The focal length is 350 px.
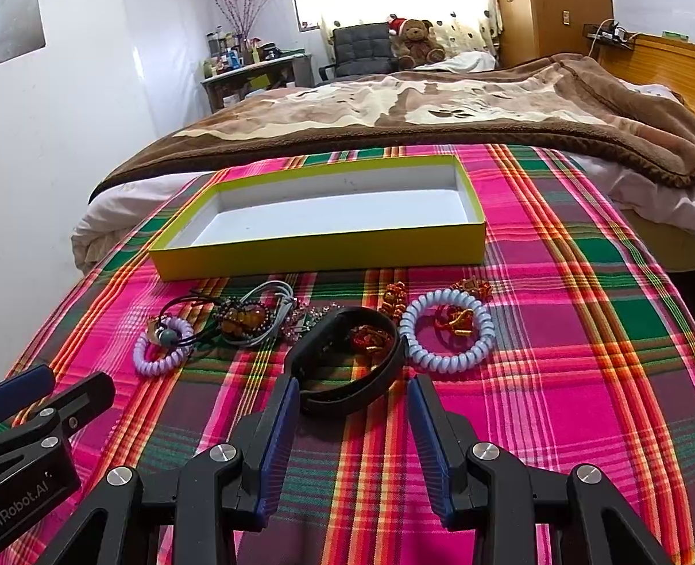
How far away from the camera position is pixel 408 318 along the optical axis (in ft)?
0.654

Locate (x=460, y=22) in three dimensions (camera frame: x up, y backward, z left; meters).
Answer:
(1.933, -1.993, -0.826)

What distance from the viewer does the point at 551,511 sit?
0.058m

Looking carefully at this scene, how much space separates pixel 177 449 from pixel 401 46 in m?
2.674

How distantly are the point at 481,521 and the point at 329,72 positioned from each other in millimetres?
2797

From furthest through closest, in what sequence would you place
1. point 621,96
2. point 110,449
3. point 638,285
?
point 621,96 → point 638,285 → point 110,449

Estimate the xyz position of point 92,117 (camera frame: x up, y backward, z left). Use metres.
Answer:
(0.821, -1.255, 1.245)

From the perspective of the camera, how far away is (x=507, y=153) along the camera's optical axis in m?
0.406

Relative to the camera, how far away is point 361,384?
16.0 cm

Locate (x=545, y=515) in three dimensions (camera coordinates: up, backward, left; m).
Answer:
(-0.053, -0.059, -0.046)

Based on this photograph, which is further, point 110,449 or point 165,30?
point 165,30

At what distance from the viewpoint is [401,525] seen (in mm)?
118

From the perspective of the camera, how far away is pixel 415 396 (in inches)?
4.13

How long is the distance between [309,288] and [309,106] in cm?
108.6

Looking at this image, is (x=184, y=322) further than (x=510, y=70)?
No

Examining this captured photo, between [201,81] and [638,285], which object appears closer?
[638,285]

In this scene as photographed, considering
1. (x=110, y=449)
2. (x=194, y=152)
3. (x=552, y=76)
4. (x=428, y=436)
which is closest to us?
(x=428, y=436)

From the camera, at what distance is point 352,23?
2.162 metres

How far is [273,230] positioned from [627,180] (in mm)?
622

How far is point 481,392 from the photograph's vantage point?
164 millimetres

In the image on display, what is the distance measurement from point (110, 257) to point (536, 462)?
1.478 feet

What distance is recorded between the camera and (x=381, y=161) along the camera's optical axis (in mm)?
356

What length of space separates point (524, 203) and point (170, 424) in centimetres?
34.0
